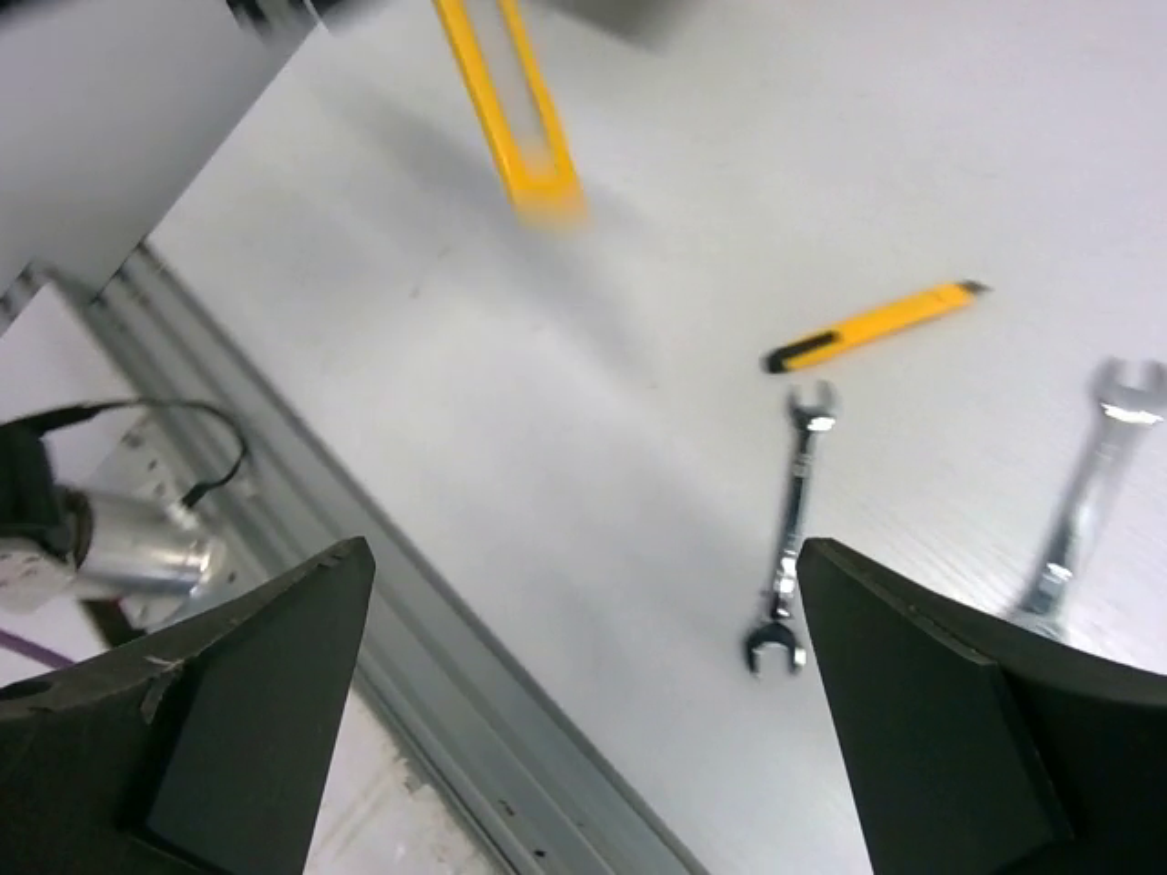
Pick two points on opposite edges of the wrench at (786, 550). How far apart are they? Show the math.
True size ≈ 12.1 cm
Opposite edges: (776, 644), (804, 406)
Size in pixels = √((804 - 776)² + (644 - 406)²) = 240 px
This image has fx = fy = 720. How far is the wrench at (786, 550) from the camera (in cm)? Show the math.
Distance = focal length · true size / size in pixels = 720 · 12.1 / 240 = 36.3 cm
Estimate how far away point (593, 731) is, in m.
0.368
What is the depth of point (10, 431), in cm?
37.6
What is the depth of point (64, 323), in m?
0.590
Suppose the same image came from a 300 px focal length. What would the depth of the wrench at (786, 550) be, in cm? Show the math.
Distance = focal length · true size / size in pixels = 300 · 12.1 / 240 = 15.1 cm
